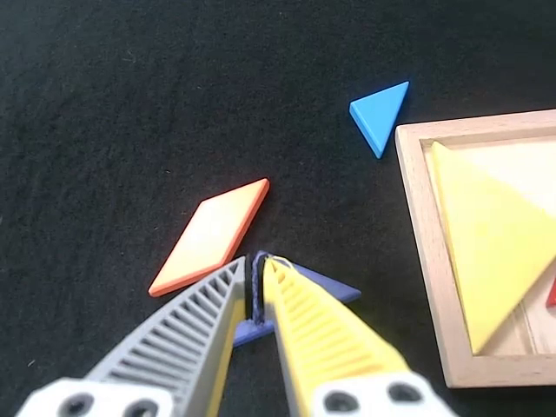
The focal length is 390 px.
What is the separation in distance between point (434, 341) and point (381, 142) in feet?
0.31

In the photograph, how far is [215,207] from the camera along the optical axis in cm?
19.2

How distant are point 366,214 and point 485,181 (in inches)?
2.14

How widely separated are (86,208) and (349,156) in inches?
5.54

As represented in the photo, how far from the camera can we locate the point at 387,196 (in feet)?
0.61

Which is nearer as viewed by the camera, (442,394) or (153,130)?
(442,394)

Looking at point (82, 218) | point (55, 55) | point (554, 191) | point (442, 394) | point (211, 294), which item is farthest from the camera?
point (55, 55)

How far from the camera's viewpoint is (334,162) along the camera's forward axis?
19.9 cm

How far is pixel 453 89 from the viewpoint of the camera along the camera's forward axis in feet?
0.68

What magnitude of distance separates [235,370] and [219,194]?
3.28 inches

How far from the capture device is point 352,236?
0.18 meters

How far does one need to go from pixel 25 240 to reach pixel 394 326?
189 mm

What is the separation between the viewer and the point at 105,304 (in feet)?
0.61

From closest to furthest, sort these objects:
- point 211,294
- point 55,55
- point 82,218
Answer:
point 211,294 → point 82,218 → point 55,55

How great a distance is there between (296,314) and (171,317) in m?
0.03

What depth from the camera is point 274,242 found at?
185 mm

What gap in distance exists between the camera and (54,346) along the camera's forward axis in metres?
0.18

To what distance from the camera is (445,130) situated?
190 millimetres

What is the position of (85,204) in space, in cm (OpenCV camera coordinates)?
(-9.8, 0.0, 21.2)

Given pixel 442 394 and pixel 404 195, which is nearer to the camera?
pixel 442 394

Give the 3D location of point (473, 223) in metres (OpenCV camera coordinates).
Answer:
(0.088, 0.008, 0.172)

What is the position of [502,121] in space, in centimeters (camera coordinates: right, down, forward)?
(11.1, -3.9, 18.9)
